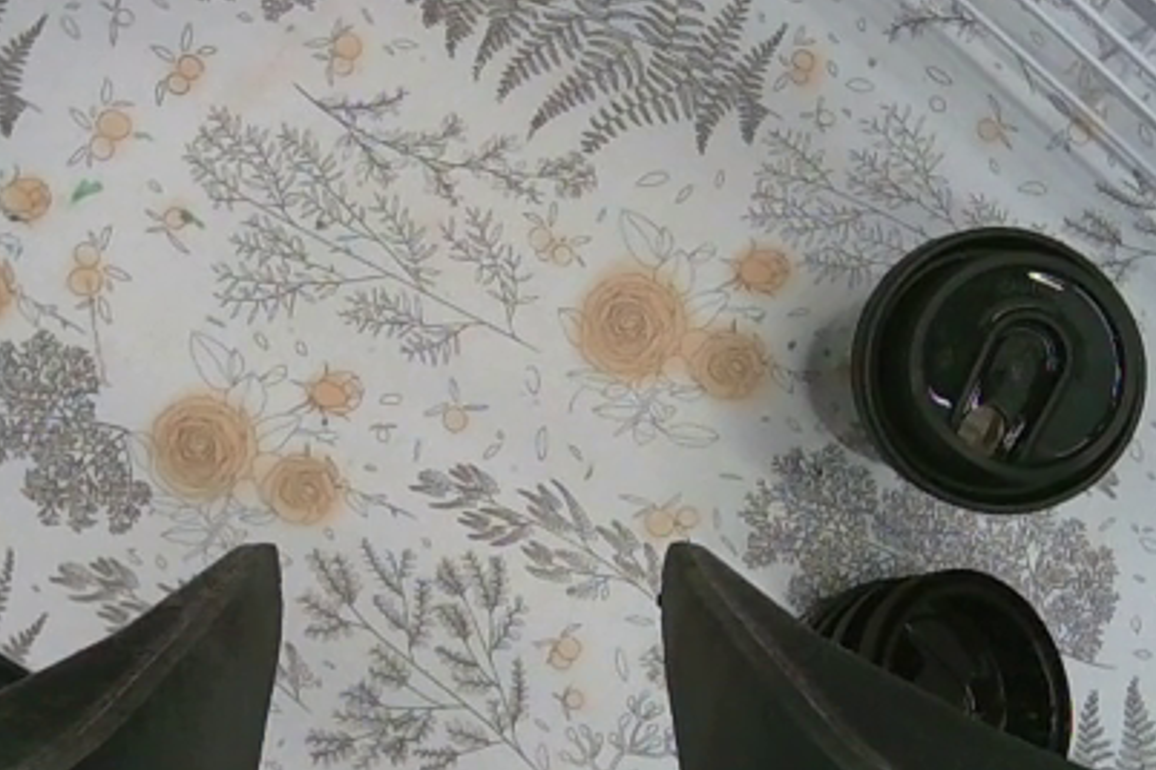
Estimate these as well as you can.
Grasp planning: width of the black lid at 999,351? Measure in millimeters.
about 85 mm
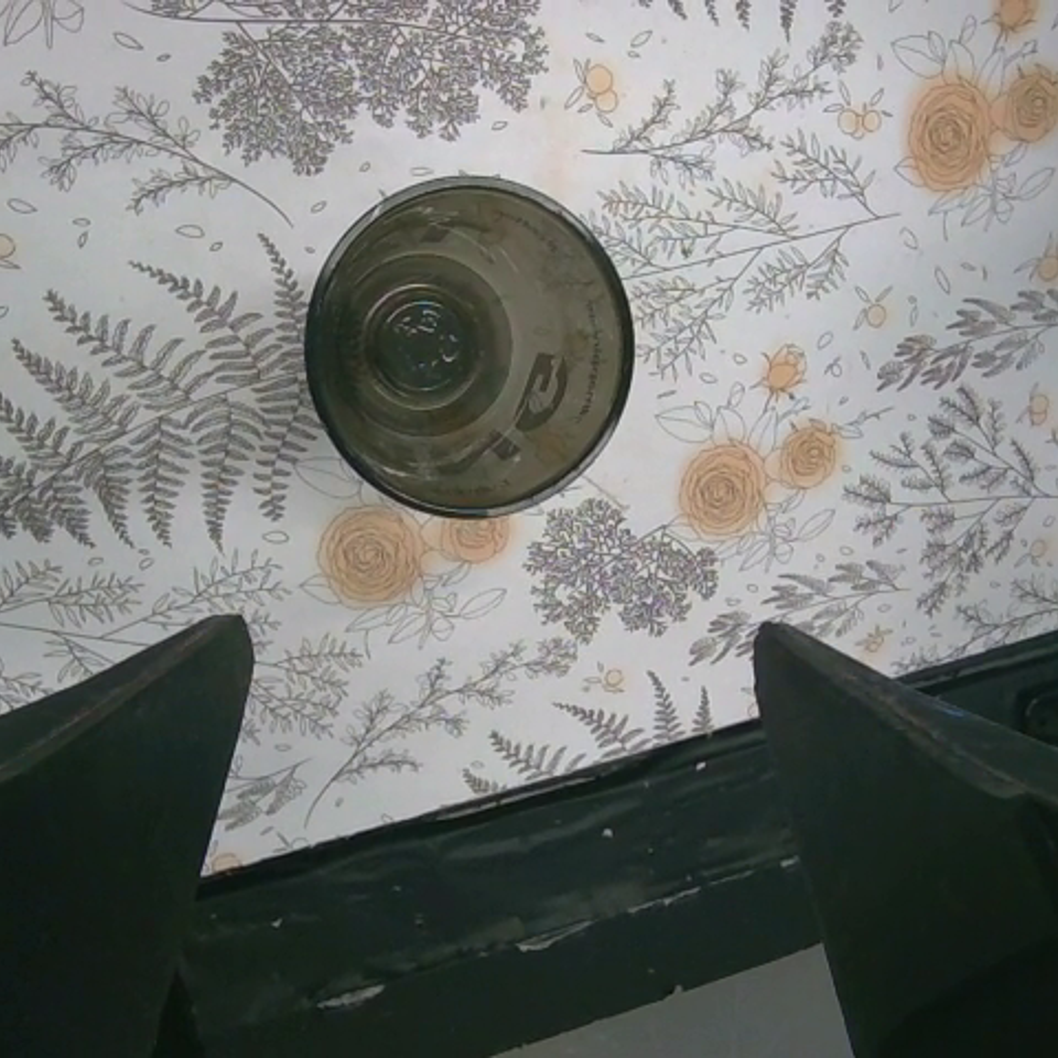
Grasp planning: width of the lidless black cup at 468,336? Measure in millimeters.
about 88 mm
